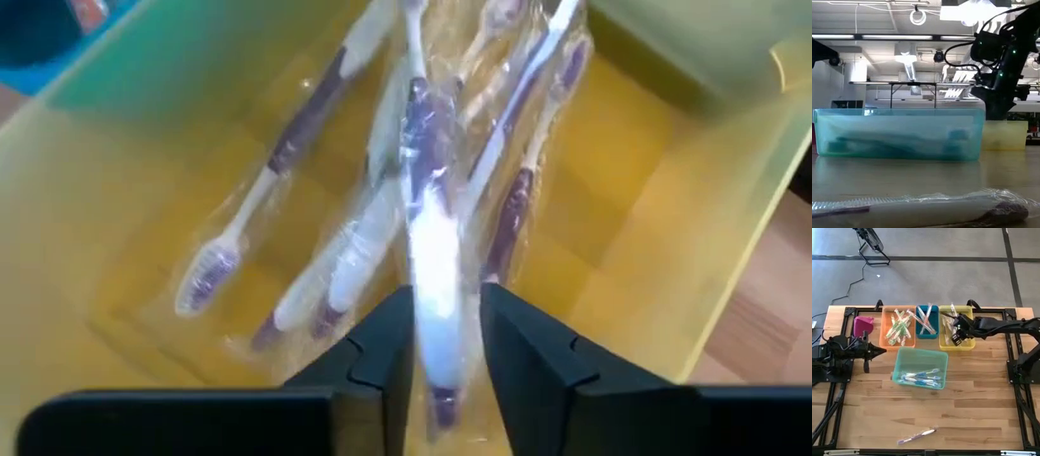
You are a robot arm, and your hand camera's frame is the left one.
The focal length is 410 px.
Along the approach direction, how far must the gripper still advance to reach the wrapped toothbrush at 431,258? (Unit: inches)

0.5 in

